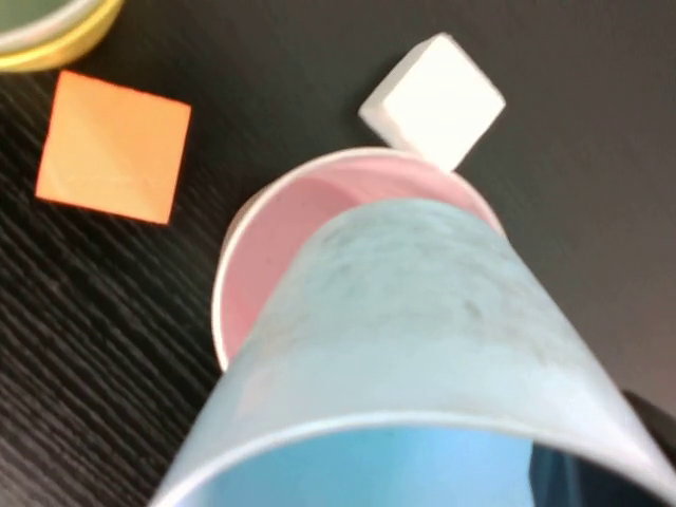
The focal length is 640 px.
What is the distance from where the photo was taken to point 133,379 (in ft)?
0.72

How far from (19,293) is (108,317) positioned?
28mm

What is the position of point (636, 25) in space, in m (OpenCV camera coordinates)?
(0.118, -0.090, 0.247)

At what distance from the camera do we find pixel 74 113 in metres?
0.19

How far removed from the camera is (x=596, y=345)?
0.26 metres

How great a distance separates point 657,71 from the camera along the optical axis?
0.25m

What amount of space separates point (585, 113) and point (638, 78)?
1.10 inches

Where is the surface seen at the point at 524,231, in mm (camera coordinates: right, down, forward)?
(74, -11, 244)

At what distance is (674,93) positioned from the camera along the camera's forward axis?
25.4 centimetres

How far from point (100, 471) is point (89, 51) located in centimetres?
13.9

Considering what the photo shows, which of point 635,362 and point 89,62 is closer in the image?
point 89,62

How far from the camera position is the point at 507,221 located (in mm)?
241

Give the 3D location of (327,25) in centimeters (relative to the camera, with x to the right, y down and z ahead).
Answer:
(0.0, -7.9, 21.6)

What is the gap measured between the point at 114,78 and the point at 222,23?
3.8cm

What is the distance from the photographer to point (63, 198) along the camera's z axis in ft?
0.64

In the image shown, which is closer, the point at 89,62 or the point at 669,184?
the point at 89,62

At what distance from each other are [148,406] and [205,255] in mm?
56

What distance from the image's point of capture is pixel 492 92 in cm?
22.6

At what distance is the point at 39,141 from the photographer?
0.650 ft

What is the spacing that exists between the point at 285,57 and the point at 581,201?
0.12m
